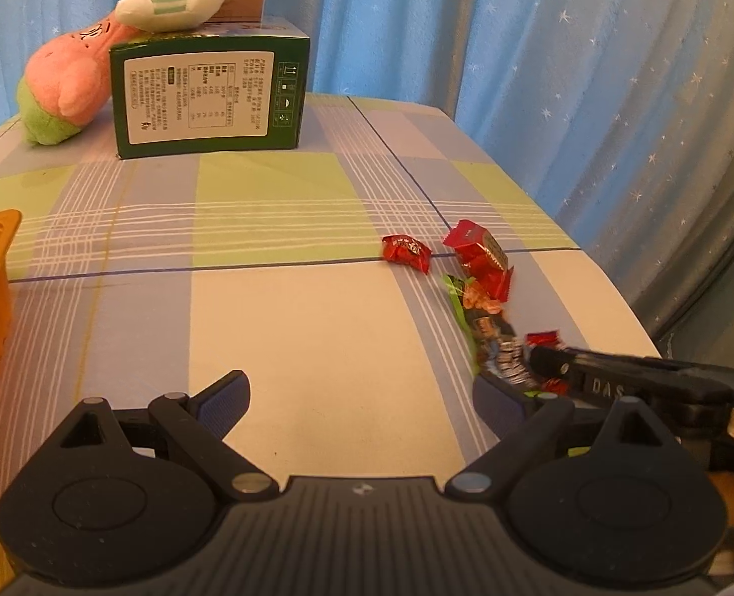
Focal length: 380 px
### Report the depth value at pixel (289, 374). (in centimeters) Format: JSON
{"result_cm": 21.1}

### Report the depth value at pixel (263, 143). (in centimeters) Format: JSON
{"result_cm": 36.9}

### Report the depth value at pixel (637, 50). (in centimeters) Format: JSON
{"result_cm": 50.8}

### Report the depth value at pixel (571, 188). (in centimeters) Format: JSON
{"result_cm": 81.4}

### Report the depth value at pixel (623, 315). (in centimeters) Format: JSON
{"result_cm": 31.1}

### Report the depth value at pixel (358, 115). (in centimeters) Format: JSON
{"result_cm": 50.0}

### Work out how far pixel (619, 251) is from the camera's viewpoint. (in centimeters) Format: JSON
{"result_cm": 89.2}

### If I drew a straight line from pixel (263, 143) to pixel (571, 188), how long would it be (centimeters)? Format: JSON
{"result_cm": 77.3}

